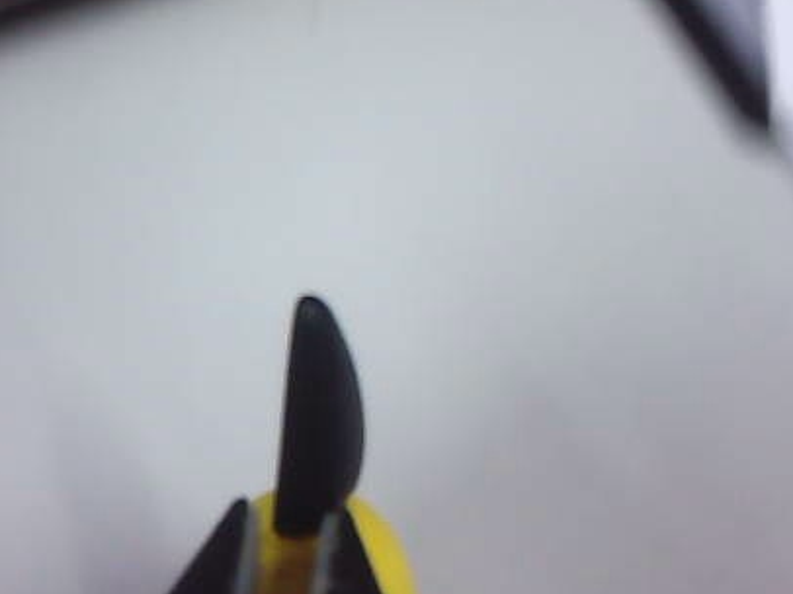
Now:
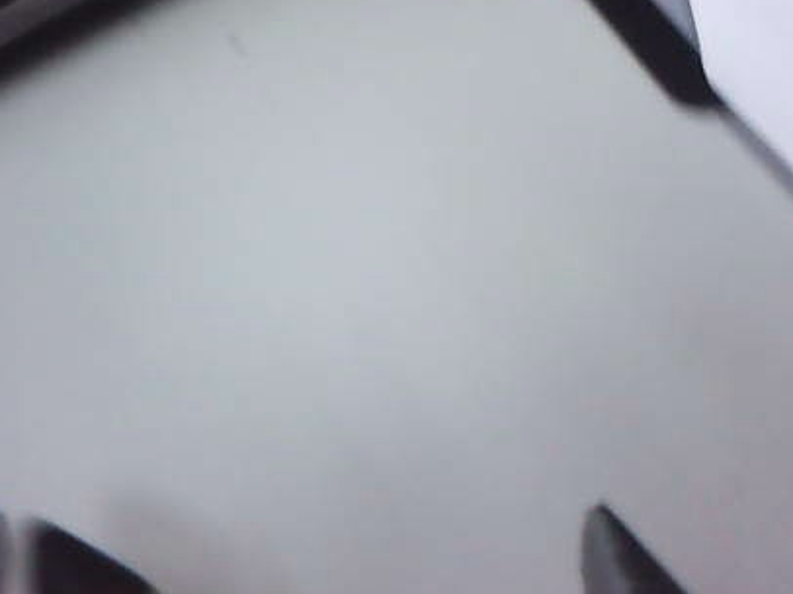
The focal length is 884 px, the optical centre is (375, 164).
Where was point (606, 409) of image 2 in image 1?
[654, 401]
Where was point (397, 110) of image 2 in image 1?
[472, 87]
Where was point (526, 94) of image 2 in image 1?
[601, 90]
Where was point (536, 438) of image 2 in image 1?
[581, 419]
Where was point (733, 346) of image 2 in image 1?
[786, 360]
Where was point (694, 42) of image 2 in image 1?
[772, 64]
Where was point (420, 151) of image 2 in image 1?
[491, 129]
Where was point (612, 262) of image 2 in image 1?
[672, 262]
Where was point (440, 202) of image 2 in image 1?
[506, 180]
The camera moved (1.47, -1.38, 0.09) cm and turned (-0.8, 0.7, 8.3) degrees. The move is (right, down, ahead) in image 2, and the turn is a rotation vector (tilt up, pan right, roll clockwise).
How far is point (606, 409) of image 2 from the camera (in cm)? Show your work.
In image 1: (654, 401)
Lens distortion: small
Corrected for the turn = (654, 401) rotated by (0.8, -0.7, -8.3) degrees = (671, 345)
Disparity in x = 671 - 606 = 65 px
Pixels from centre = 671 - 375 = 296 px
Depth = (focal length * move right - pixels from centre * move ahead) / disparity = (884 * 1.47 - 296 * 0.09) / 65 = (1299.48 - 26.64) / 65 = 1272.84 / 65 = 19.6 cm
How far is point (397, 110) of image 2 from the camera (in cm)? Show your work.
In image 1: (472, 87)
Lens distortion: small
Corrected for the turn = (472, 87) rotated by (0.8, -0.7, -8.3) degrees = (448, 62)
Disparity in x = 448 - 397 = 51 px
Pixels from centre = 448 - 375 = 73 px
Depth = (focal length * move right - pixels from centre * move ahead) / disparity = (884 * 1.47 - 73 * 0.09) / 51 = (1299.48 - 6.57) / 51 = 1292.91 / 51 = 25.4 cm
